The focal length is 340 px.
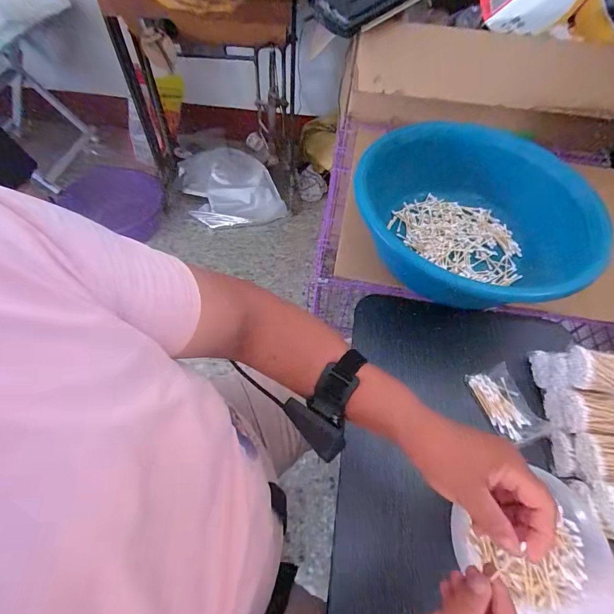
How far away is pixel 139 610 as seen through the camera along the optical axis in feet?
0.643

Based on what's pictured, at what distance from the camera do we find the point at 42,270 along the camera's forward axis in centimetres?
18.9

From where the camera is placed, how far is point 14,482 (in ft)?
0.521

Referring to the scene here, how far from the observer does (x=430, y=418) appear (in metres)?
0.318

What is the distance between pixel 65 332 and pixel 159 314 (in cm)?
6.6

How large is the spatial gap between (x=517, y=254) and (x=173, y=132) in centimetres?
145.8

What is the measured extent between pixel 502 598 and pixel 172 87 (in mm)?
1599

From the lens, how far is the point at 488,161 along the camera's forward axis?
636mm

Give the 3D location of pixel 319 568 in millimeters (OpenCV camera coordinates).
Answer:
(30, 616, 801)

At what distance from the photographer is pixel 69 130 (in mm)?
1527

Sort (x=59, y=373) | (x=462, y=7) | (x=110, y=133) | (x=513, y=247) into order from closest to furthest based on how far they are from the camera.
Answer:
(x=59, y=373) < (x=513, y=247) < (x=462, y=7) < (x=110, y=133)

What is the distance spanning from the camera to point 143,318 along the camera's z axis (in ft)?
0.776

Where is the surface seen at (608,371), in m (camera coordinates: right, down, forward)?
(0.397, 0.086, 0.449)

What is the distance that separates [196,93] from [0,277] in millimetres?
1410

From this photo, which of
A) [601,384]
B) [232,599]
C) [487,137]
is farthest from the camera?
[487,137]

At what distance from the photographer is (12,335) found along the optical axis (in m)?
0.169

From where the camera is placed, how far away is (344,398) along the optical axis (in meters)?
0.341

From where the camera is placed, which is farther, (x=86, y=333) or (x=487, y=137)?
(x=487, y=137)

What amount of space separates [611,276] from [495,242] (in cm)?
39.0

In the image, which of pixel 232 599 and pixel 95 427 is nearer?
pixel 95 427

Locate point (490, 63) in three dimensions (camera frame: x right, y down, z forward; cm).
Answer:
(43.6, -57.6, 80.7)

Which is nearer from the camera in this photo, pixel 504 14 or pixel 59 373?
pixel 59 373

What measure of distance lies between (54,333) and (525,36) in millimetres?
1012
